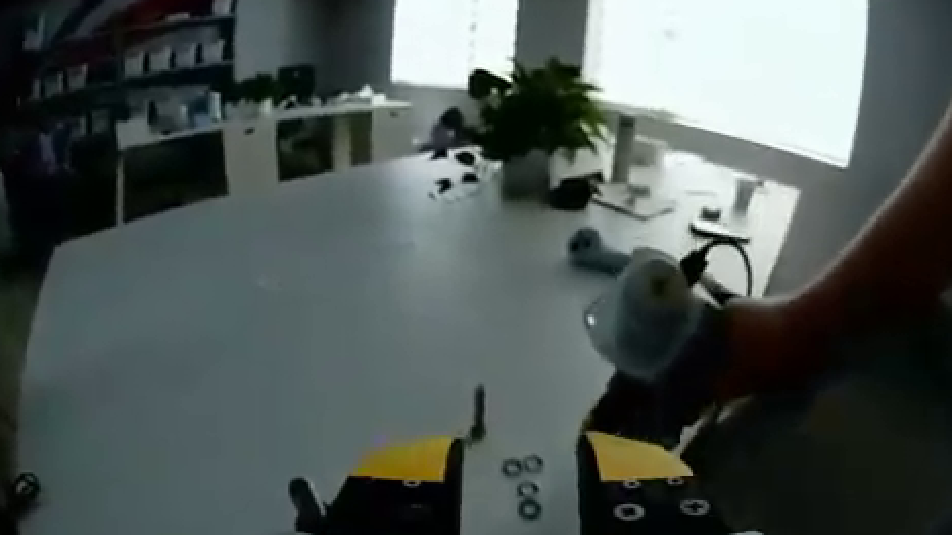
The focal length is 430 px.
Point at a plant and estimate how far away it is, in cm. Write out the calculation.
Location: (546, 111)
Opposite edges: (482, 116), (593, 102)
Size in pixels = sqrt((593 - 482)^2 + (116 - 102)^2) = 112 px
True size: about 28.6 cm
Depth = focal length * true size / size in pixels = 430 * 28.6 / 112 = 109.8 cm
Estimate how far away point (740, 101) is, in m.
2.19
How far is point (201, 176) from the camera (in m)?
3.80
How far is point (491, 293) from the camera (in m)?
0.64
